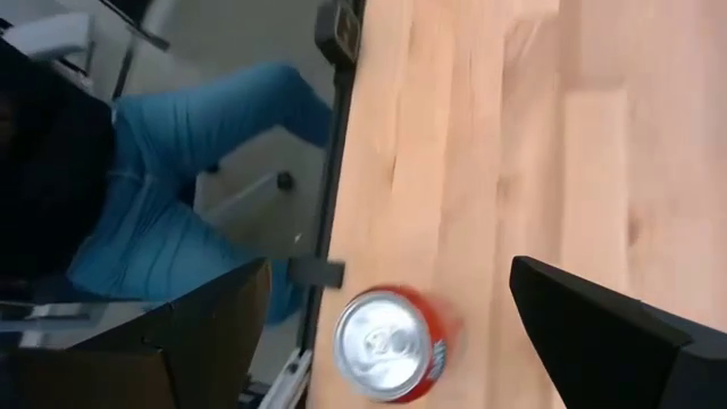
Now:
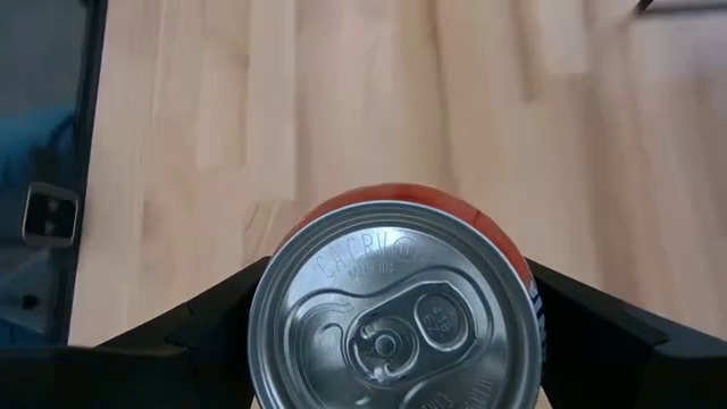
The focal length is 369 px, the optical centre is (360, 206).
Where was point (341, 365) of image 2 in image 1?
out of view
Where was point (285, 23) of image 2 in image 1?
out of view
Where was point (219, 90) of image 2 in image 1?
out of view
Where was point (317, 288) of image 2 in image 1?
out of view
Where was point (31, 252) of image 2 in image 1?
[330, 58]
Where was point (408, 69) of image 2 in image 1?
out of view
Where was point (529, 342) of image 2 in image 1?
on the gripper
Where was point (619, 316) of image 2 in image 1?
on the gripper
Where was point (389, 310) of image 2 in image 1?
out of view
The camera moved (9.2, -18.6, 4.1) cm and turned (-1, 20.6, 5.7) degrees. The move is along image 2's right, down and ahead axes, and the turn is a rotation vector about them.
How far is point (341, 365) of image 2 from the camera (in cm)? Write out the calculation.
Same point in image 1: out of view, so can't triangulate
Estimated depth: about 7.0 cm
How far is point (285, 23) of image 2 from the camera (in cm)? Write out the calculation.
Same point in image 1: out of view, so can't triangulate
Estimated depth: about 36.2 cm
